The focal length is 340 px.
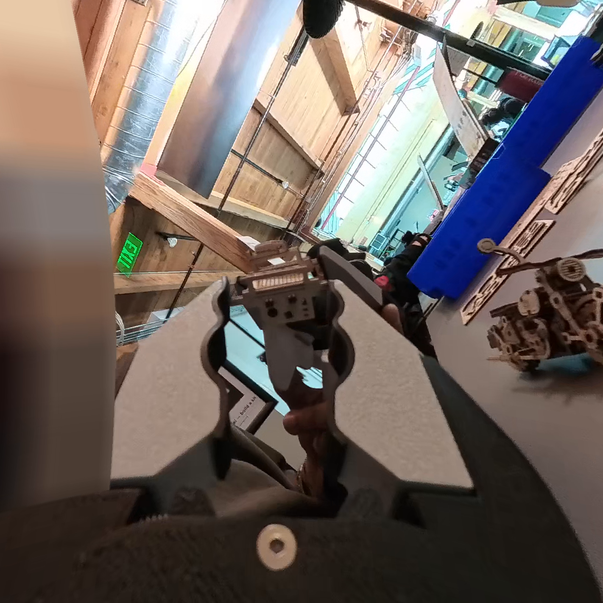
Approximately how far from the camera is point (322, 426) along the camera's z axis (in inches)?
8.96

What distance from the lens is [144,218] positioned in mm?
3649

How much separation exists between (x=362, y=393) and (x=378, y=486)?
0.80 inches

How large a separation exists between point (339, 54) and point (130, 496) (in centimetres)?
588.8

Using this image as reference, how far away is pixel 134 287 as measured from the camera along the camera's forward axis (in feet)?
12.292

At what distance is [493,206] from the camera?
0.661 metres

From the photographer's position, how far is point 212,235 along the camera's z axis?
2395 millimetres

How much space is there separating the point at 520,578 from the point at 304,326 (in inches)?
7.81

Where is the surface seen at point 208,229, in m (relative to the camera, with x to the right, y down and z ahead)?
(-0.675, -0.501, 2.401)

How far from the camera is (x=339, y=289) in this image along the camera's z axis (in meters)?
0.125

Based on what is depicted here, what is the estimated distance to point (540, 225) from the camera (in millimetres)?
480

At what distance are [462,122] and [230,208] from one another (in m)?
3.614

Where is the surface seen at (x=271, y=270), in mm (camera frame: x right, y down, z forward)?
(-16, -15, 168)

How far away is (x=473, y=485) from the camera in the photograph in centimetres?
6.3

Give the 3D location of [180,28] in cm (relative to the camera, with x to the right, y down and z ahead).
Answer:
(-71.7, -158.4, 199.5)

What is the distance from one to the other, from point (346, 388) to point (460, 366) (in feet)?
1.229

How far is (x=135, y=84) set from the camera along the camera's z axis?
79.46 inches

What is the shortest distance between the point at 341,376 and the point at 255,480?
236 millimetres
